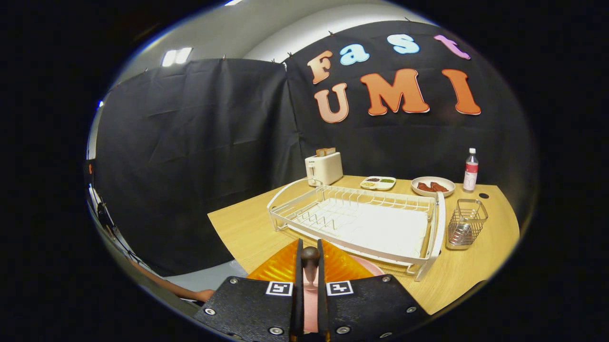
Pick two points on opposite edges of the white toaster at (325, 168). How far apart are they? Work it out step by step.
Real size ≈ 18.3 cm
Opposite edges: (306, 172), (342, 166)
Apparent size = √((342 - 306)² + (172 - 166)²) = 36 px
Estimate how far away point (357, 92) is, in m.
0.742
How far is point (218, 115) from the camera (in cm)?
79.2
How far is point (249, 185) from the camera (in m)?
1.016
